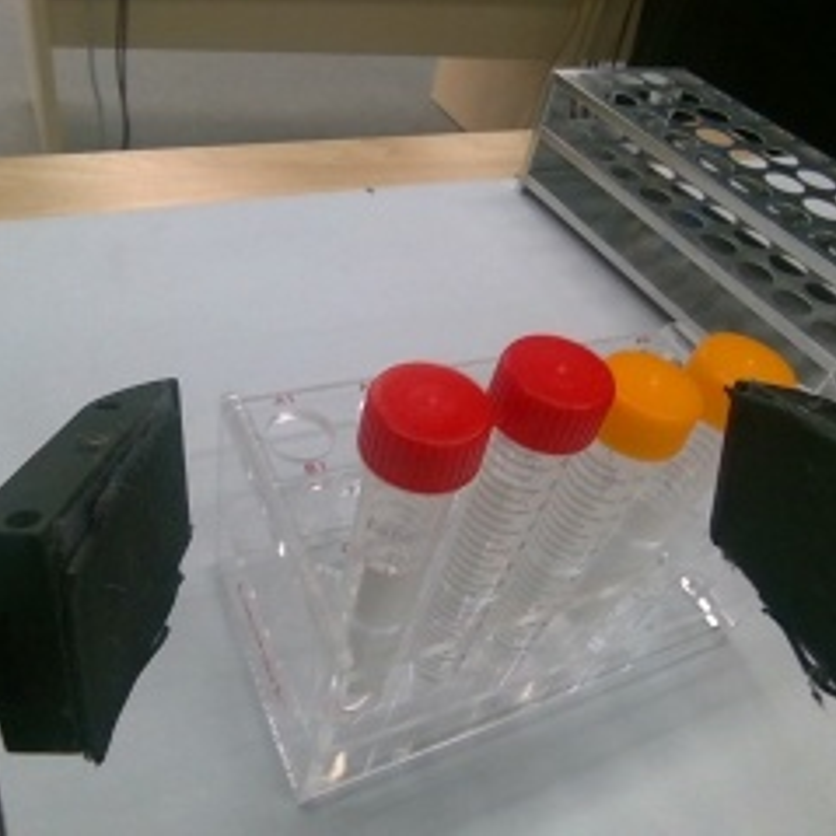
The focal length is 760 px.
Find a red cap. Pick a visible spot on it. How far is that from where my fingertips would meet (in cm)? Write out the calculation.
Where the fingertips would meet: pixel (441, 430), depth ≈ 11.2 cm
Red cap: pixel (428, 414), depth ≈ 11.9 cm
Forward = object depth − fingertip depth = 11.9 − 11.2 = 0.7 cm
Right of the fingertips ≈ -0.1 cm
Down from the fingertips ≈ -0.2 cm
Distance = √(forward² + right² + down²) = √(0.7² + (-0.1)² + (-0.2)²) = 0.7 cm
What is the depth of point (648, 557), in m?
0.18
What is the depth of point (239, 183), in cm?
45.5
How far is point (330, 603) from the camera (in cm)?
15.5
